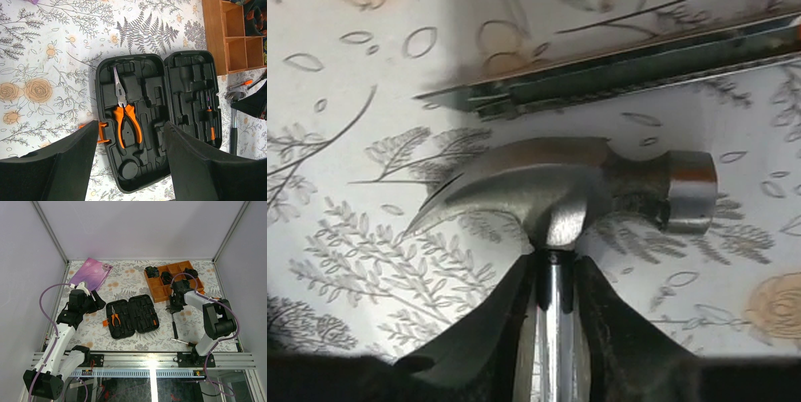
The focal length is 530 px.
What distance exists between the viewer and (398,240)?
0.156 metres

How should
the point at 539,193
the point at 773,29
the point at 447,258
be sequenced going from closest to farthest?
the point at 773,29 < the point at 539,193 < the point at 447,258

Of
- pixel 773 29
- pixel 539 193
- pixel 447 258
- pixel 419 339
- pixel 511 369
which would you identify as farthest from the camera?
pixel 419 339

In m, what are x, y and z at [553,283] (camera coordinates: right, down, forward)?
(0.005, 0.021, 0.137)

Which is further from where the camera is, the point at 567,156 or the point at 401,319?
the point at 401,319

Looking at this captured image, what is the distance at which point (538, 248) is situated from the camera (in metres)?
0.136

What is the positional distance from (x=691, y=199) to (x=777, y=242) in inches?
1.49

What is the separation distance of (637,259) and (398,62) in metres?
0.081

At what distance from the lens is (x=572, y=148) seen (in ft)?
0.415

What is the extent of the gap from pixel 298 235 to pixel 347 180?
2.9cm

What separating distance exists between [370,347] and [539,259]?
0.275 ft

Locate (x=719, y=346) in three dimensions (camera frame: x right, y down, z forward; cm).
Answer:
(5.8, 4.5, 15.9)

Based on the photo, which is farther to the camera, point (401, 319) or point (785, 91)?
point (401, 319)

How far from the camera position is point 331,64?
129 millimetres

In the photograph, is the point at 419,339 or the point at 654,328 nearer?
the point at 654,328

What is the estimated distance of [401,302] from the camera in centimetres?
17.1

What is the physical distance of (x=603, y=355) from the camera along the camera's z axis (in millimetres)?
81

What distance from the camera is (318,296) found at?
0.575 ft

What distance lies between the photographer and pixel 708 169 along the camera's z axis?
116 mm

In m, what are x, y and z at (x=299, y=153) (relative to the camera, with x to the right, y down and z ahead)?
(-0.063, -0.013, 0.145)

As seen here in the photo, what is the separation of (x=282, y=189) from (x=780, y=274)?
0.467 feet

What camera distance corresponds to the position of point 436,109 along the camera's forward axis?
0.131 metres

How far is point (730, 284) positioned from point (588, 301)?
0.059m
